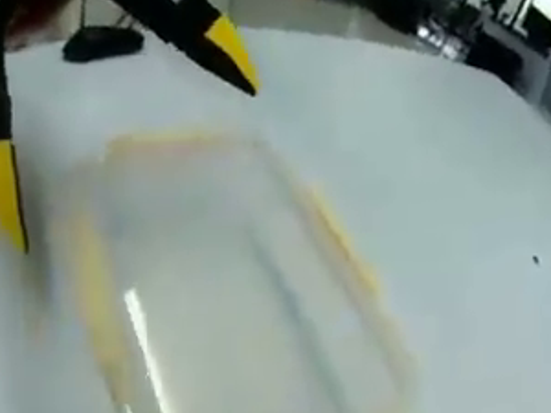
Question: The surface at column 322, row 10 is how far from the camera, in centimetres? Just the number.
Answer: 362.2

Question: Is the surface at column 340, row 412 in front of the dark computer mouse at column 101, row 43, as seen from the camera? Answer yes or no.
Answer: Yes.

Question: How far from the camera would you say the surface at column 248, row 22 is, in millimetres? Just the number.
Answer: 2714

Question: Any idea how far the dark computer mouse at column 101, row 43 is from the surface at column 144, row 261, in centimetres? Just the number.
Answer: 32.5

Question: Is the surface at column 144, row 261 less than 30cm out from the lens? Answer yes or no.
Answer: Yes.

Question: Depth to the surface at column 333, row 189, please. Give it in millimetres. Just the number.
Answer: 317

